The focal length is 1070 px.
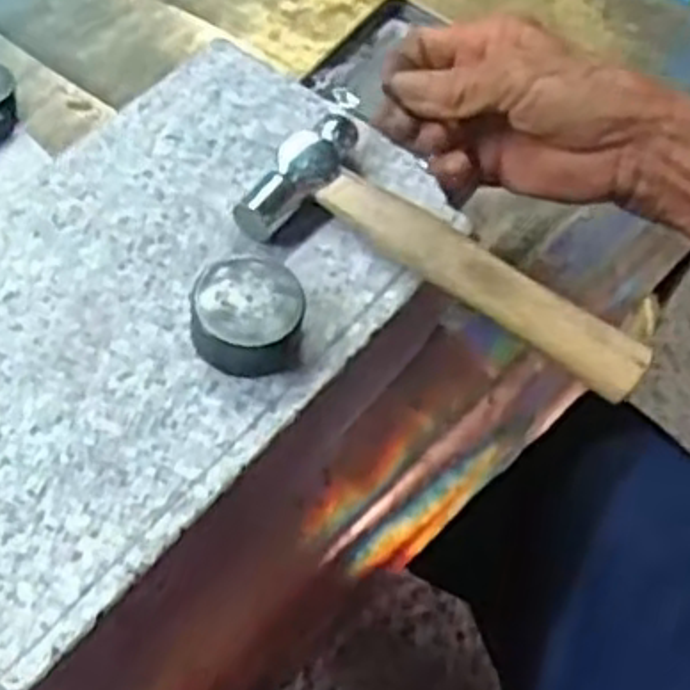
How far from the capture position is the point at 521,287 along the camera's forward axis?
1.265 ft

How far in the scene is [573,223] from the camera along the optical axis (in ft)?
1.658

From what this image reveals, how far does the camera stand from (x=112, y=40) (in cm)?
56.4

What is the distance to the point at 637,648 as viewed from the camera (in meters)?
0.470

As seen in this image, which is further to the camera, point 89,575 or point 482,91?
point 482,91

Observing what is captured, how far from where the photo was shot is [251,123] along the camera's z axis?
0.434 metres

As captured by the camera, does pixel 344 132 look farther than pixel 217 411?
Yes

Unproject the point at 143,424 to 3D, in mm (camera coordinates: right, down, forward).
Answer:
(-67, 26, 355)

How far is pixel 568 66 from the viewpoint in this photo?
1.380ft

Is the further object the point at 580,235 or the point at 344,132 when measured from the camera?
the point at 580,235

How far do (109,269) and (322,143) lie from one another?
94mm

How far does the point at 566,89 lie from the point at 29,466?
0.245 metres

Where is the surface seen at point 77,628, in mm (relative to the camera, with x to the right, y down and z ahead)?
(-80, 85, 317)

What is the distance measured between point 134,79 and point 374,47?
12.8cm

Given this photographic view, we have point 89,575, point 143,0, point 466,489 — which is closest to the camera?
point 89,575

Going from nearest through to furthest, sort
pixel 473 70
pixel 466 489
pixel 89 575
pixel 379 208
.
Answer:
pixel 89 575
pixel 379 208
pixel 473 70
pixel 466 489

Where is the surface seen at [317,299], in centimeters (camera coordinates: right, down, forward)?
(-1.0, -1.7, 39.2)

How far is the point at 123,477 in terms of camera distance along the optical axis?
13.52 inches

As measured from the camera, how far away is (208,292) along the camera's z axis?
363mm

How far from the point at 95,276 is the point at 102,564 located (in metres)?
0.110

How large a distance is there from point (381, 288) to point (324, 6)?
0.861ft

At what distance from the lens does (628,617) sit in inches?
18.80

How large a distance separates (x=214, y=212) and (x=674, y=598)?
261 mm
